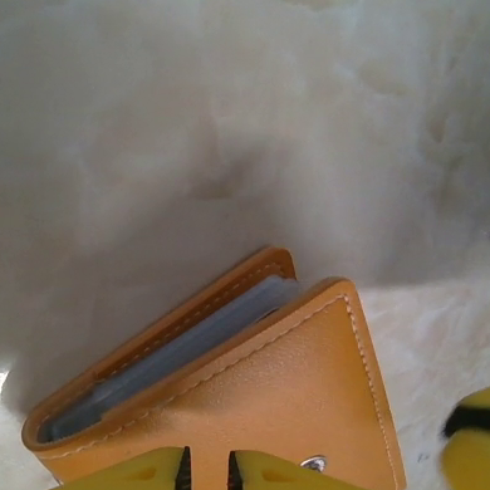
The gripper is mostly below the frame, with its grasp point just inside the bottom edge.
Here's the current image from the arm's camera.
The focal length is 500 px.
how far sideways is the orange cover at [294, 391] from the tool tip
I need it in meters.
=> Should be 0.019 meters to the right.
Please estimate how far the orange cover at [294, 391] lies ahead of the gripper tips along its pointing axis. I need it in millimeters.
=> Roughly 21 millimeters.
